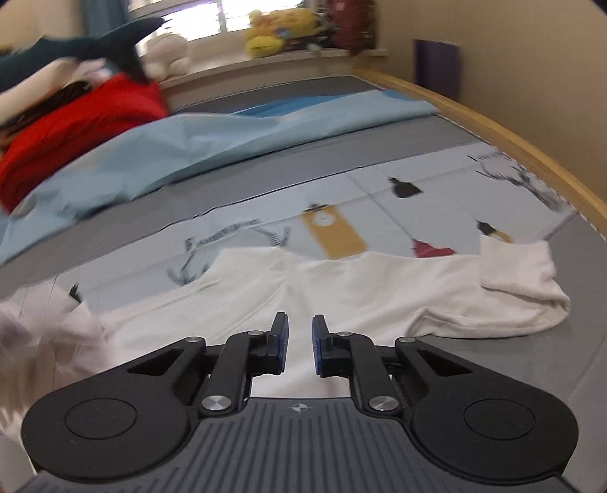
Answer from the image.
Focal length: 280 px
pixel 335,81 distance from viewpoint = 105 cm
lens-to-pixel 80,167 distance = 50 cm
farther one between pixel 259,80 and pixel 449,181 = Pixel 259,80
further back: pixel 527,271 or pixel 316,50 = Pixel 316,50
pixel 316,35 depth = 102 cm
